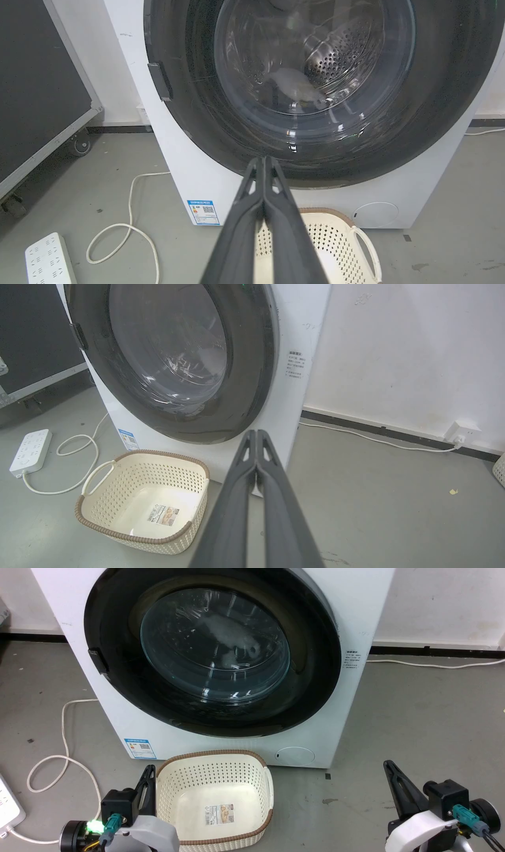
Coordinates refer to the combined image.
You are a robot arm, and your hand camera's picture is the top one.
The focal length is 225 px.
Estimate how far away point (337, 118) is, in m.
0.432
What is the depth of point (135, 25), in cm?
33.3
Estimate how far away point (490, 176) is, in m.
0.756
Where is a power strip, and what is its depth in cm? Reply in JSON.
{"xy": [49, 271], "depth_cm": 56.9}
